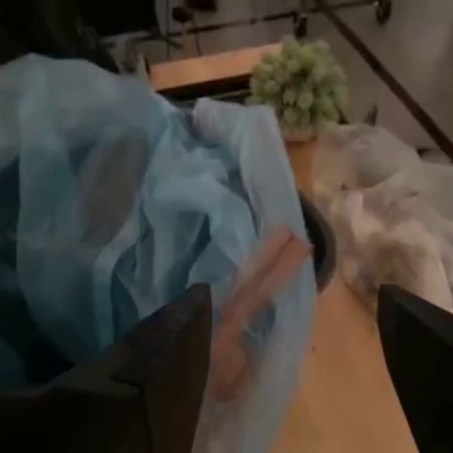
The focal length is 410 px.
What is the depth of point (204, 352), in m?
0.090
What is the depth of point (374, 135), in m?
0.554
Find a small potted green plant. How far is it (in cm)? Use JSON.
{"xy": [297, 83], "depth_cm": 55.7}
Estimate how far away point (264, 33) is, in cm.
264.2
